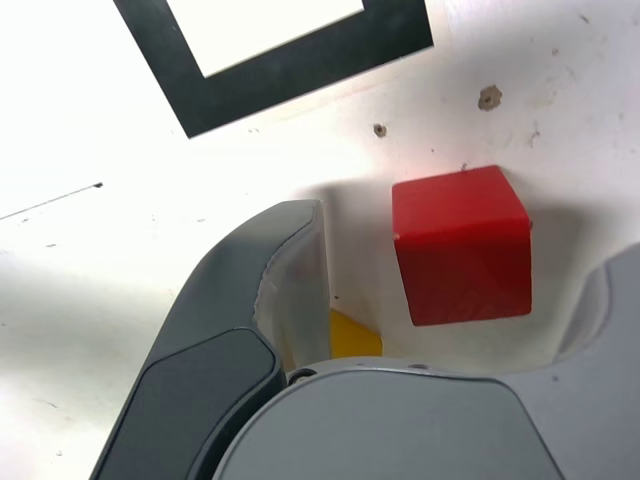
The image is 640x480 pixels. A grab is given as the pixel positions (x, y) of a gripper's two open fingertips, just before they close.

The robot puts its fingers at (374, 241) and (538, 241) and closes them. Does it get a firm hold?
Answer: Yes

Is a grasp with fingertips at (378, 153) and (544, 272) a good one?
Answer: Yes

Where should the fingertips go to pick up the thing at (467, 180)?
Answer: [[371, 243], [540, 215]]

